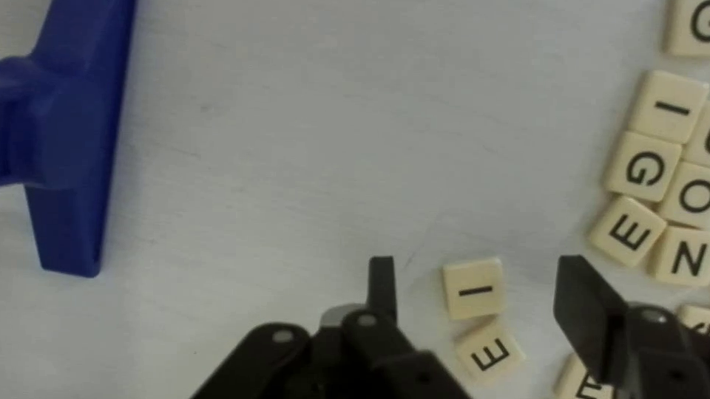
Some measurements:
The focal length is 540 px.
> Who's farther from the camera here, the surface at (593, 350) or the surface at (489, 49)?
The surface at (489, 49).
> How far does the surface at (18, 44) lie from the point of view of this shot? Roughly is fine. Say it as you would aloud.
Six inches.
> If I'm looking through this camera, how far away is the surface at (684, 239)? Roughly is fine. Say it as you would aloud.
Seven inches.
